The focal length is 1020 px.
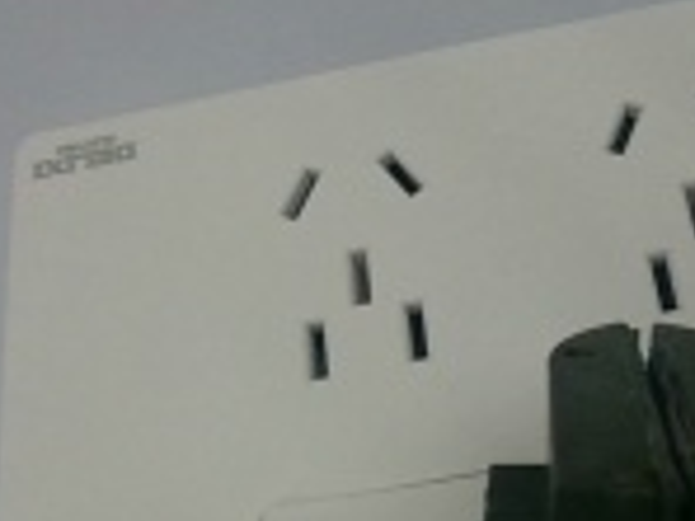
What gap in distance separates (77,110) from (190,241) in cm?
6.2

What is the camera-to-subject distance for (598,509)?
0.07 m

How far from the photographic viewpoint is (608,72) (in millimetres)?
139

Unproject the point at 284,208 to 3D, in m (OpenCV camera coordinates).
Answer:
(-0.008, -0.007, 0.143)

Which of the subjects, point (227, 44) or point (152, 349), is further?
point (227, 44)

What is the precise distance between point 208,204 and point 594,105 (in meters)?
0.05

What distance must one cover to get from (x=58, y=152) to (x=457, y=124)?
2.29 inches

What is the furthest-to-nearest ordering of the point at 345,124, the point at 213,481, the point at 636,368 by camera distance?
the point at 345,124 > the point at 213,481 > the point at 636,368

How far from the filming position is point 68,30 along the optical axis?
0.677ft

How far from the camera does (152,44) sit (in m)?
0.20

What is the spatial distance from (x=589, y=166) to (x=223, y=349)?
5.3 cm

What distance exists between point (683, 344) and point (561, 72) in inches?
2.43

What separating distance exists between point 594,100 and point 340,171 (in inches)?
1.41

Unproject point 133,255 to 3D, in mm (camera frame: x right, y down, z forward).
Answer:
(-28, 0, 146)

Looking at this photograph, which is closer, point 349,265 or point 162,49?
point 349,265

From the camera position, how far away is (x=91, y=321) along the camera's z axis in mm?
143

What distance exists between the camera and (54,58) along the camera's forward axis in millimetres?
204

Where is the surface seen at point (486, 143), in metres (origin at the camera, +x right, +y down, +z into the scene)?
(0.019, -0.016, 0.139)

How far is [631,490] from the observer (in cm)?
7.2

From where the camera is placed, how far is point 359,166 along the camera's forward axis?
143 mm

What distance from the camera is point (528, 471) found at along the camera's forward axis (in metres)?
0.09

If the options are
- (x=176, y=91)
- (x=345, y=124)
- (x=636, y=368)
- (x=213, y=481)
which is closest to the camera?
(x=636, y=368)
